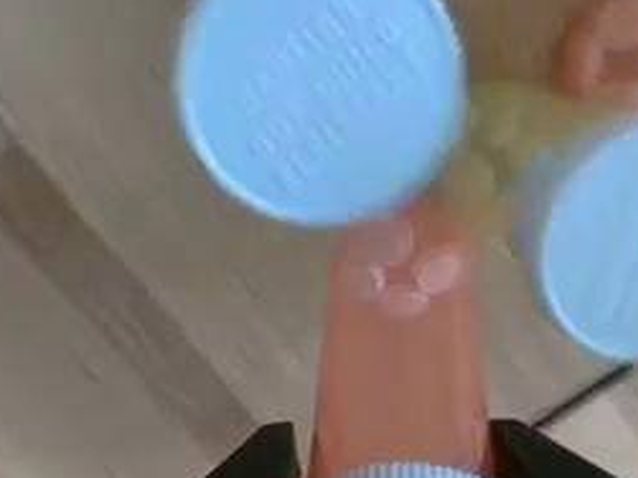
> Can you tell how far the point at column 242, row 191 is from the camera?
~7.5 cm
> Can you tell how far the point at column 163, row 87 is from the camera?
~13.3 cm
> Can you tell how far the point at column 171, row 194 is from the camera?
~13.9 cm
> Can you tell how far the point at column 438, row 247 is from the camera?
~11.3 cm
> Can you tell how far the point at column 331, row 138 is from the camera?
~7.4 cm
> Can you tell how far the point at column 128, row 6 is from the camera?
~12.9 cm
